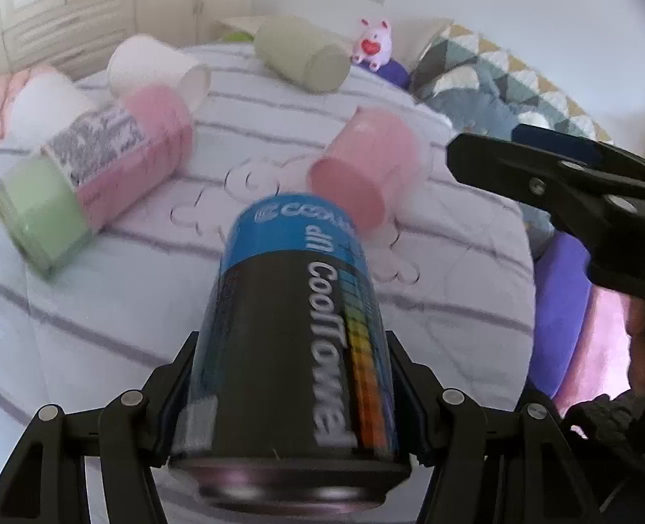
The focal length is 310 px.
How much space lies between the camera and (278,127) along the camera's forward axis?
0.246 meters

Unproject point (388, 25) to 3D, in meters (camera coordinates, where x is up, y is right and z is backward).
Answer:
(0.668, 0.209, -0.676)

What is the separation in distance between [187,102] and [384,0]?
1254mm

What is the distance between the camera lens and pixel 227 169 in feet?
0.672

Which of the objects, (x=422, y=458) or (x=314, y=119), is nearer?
(x=422, y=458)

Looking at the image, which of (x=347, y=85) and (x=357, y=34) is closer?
(x=347, y=85)

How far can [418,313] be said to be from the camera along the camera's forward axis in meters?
0.172

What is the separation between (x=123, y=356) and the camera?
119mm

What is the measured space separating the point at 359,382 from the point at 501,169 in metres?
0.076

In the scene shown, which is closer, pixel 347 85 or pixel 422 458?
pixel 422 458

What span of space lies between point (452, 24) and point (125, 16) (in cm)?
164.2

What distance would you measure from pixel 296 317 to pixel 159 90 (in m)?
0.165

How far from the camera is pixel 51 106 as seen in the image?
137mm

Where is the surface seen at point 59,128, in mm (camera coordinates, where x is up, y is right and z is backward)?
(92, -178, -138)

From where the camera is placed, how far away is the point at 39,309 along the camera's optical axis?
0.116m

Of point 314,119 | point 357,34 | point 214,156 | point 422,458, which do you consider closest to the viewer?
point 422,458

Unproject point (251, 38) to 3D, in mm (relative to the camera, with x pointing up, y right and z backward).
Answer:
(990, -287, -1076)

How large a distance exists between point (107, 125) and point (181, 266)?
0.091 meters

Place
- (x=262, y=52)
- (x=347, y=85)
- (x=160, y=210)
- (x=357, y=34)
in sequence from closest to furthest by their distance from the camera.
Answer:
(x=160, y=210)
(x=262, y=52)
(x=347, y=85)
(x=357, y=34)

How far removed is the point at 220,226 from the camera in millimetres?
176

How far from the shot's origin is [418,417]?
0.236 ft

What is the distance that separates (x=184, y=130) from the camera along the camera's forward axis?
162 millimetres
